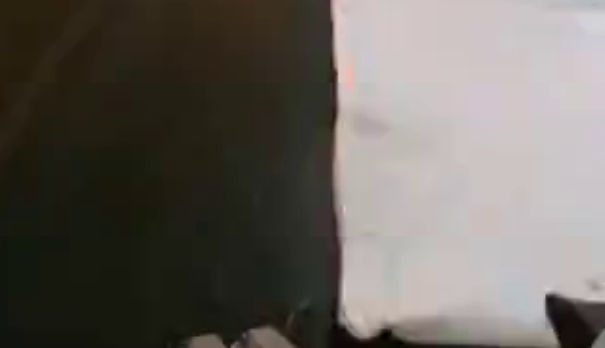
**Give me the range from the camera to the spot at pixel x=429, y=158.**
about 394 mm

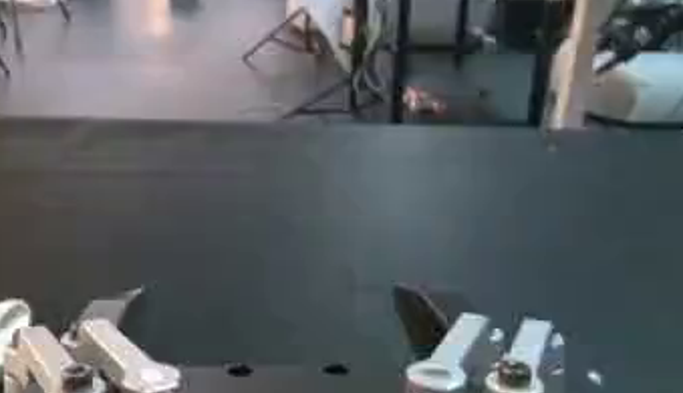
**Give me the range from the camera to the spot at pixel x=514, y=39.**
about 3977 mm

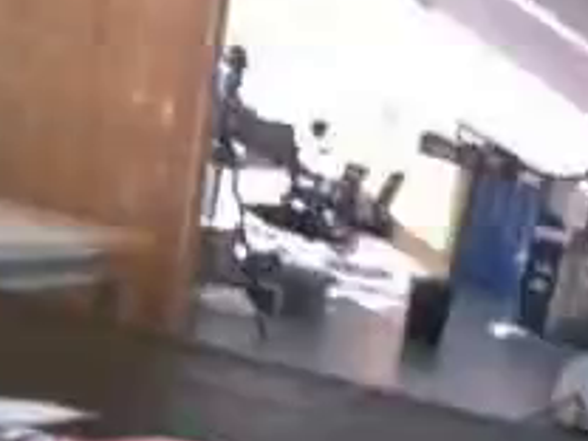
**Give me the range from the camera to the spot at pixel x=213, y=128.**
about 1270 mm

